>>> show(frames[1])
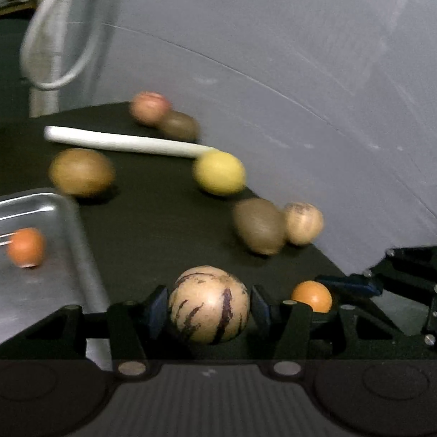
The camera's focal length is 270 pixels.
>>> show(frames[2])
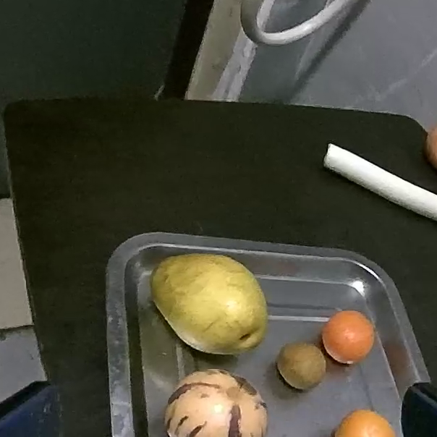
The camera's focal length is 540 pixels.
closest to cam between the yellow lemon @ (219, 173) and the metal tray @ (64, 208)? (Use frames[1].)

The metal tray.

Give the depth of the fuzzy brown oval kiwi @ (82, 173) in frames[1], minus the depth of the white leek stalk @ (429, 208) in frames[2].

-23.8cm.

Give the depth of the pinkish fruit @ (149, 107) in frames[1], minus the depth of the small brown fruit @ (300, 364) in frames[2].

7.8cm.

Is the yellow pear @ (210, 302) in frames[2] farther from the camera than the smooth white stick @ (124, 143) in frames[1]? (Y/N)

N.

